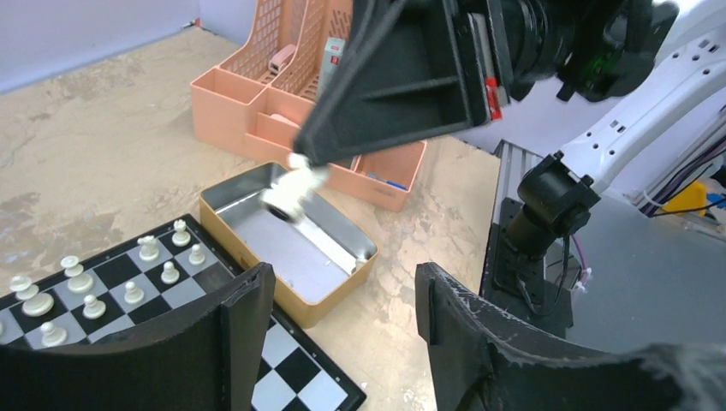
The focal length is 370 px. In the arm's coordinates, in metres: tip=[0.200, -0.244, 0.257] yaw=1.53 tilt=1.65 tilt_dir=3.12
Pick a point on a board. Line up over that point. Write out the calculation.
Board: at (303, 383)
Where the gripper would land: below the picture
Offset right in the picture ≈ -0.001 m
Offset up in the picture ≈ 0.042 m
Picture right, in the arm's axes = (cos(yaw), sin(yaw)) = (cos(1.53), sin(1.53)) = (0.041, 0.999)
Picture up, in the arm's axes = (-sin(yaw), cos(yaw)) = (-0.999, 0.041)
Move = offset right * picture right + offset up * picture up = -0.001 * (0.041, 0.999) + 0.042 * (-0.999, 0.041) = (-0.042, 0.001) m
New position = tip + move = (0.200, -0.244) + (-0.042, 0.001) = (0.158, -0.243) m
Distance to move = sqrt((-0.042)^2 + 0.001^2) = 0.042 m
Lined up before the move (within 0.02 m)? 0.042 >= 0.02, so no
